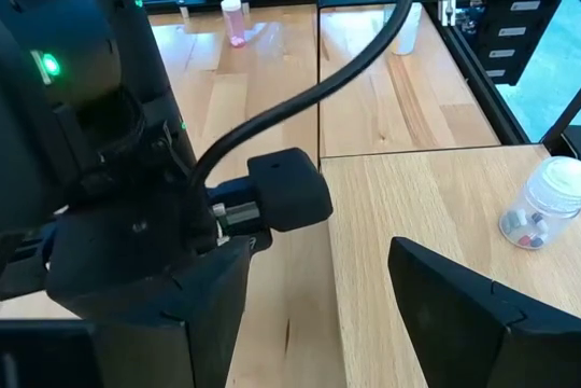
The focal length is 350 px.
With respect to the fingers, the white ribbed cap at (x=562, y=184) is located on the right.
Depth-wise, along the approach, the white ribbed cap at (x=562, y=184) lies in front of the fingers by 99 millimetres.
